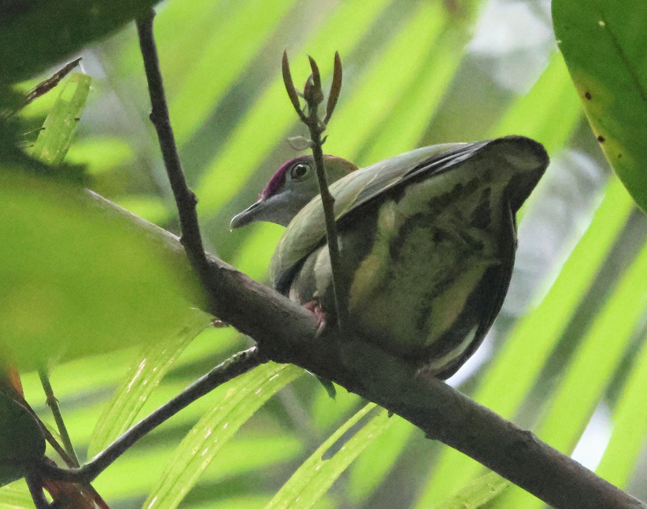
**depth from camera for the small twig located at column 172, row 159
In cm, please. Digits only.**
40.6

